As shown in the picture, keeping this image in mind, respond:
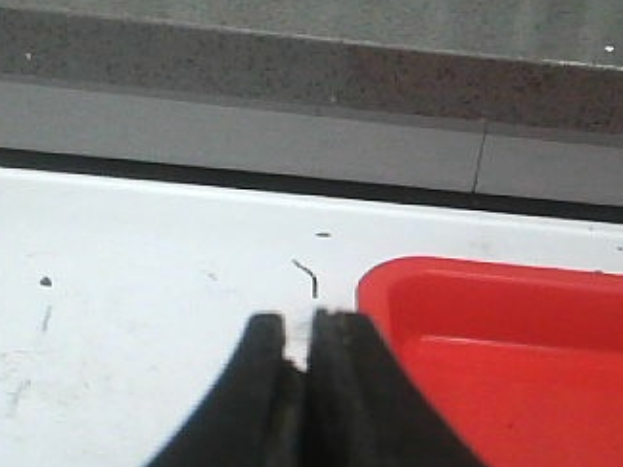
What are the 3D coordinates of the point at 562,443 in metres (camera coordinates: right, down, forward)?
(0.099, 0.083, 0.380)

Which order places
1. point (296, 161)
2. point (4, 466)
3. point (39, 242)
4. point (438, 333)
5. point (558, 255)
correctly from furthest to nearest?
point (296, 161), point (558, 255), point (39, 242), point (438, 333), point (4, 466)

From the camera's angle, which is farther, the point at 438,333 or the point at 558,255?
the point at 558,255

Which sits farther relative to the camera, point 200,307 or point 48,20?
point 48,20

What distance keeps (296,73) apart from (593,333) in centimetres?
20.6

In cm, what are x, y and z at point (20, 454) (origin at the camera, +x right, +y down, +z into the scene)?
(-10.6, 8.0, 35.1)

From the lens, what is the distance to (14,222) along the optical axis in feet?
1.600

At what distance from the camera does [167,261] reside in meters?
0.472

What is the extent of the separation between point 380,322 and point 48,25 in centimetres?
24.9

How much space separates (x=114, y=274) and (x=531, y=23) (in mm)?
293

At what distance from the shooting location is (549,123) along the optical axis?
0.523 metres

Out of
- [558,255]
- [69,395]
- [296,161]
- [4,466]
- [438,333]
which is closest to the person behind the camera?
[4,466]

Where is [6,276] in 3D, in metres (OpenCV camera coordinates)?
(-0.143, 0.020, 0.447)

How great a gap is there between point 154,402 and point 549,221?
0.883 ft

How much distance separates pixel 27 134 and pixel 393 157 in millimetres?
212

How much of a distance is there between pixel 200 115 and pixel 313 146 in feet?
0.220

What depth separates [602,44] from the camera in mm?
539

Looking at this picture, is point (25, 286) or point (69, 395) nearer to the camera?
point (69, 395)

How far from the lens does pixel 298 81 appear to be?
51.3cm

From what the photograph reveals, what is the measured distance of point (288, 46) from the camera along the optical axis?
0.502 m

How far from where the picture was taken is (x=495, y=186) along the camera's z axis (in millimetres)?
552

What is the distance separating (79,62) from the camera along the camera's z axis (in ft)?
1.678

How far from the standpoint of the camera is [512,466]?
0.365 metres
